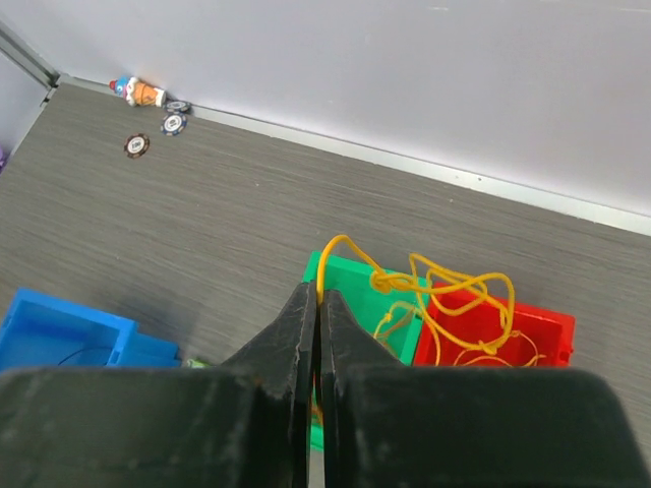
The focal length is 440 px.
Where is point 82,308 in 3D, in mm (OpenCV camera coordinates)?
(-243, 64, 437)

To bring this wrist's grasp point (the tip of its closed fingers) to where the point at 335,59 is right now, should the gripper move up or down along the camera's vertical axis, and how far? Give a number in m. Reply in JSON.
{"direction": "up", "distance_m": 0.201}

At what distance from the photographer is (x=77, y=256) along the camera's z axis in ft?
1.96

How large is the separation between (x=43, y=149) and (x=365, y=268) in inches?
22.47

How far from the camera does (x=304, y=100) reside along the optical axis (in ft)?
1.73

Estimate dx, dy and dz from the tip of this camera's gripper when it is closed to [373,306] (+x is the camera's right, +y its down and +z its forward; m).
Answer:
(0.055, 0.051, 0.328)

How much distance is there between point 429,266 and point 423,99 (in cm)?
17.7

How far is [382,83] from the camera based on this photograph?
1.449 ft

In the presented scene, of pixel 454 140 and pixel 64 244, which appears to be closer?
pixel 454 140

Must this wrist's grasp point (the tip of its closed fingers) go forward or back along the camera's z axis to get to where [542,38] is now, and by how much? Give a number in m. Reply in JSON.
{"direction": "forward", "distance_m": 0.170}

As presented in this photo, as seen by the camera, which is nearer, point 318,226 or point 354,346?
point 354,346

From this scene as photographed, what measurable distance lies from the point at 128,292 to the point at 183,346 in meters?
0.11

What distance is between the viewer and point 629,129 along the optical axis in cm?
36.5

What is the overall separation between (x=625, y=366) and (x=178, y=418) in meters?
0.49

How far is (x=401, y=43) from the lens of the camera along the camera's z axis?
0.38 meters

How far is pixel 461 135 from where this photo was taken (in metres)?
0.47

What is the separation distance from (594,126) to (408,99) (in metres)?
0.17

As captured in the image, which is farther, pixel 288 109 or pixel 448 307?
pixel 288 109

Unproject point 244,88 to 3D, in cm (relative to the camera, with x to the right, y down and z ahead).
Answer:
(-10.3, -19.8, 56.0)

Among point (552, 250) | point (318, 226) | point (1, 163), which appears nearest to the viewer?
point (552, 250)

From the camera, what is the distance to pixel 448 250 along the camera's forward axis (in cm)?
49.0

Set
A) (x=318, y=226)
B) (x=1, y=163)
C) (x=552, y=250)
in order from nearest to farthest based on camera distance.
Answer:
(x=552, y=250) < (x=318, y=226) < (x=1, y=163)

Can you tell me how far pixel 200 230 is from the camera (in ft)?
1.86

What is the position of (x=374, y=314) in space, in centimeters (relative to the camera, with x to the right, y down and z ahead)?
(5.3, 7.6, 47.4)

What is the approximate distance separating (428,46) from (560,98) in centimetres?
11.8

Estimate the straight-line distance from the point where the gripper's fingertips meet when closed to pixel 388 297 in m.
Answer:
0.34

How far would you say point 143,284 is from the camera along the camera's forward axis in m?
0.56
